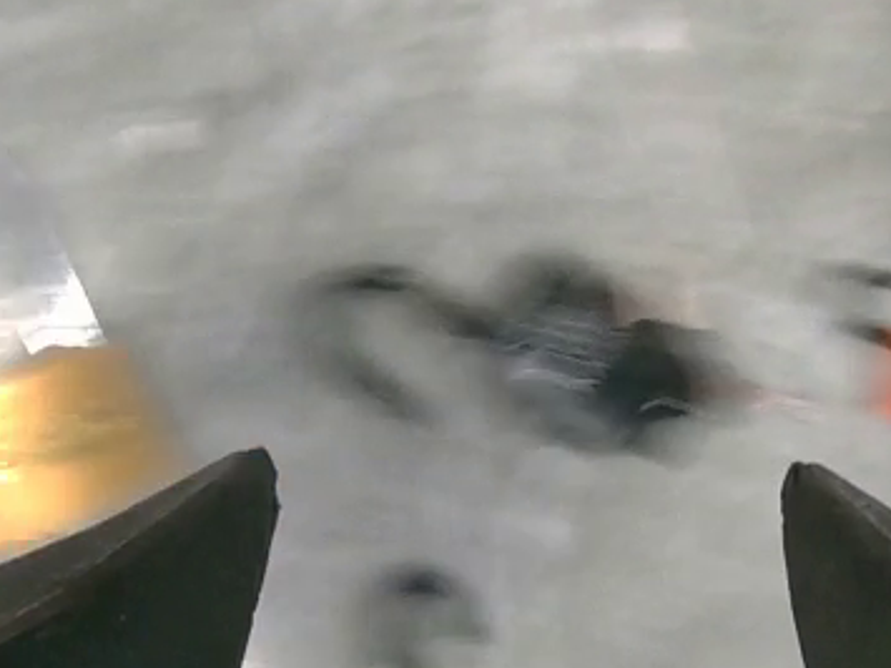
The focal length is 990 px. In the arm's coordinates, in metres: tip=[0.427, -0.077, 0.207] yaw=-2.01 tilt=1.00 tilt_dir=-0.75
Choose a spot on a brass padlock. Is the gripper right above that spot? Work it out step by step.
Brass padlock: pixel (48, 445)
Going straight down, the gripper lands at: (293, 442)
Error right in the image: about -0.072 m
Error up in the image: about -0.001 m
Image right, in the arm's axes = (cos(yaw), sin(yaw)) = (cos(-2.01), sin(-2.01)) = (-0.425, -0.905)
Image up, in the arm's axes = (-sin(yaw), cos(yaw)) = (0.905, -0.425)
Move = error right * image right + error up * image up = -0.072 * (-0.425, -0.905) + (-0.001) * (0.905, -0.425) = (0.030, 0.066) m
Target = tip + move = (0.427, -0.077) + (0.030, 0.066) = (0.457, -0.011) m
Distance to move = sqrt(0.030^2 + 0.066^2) = 0.072 m
Lined up (within 0.02 m)? 0.072 >= 0.02, so no
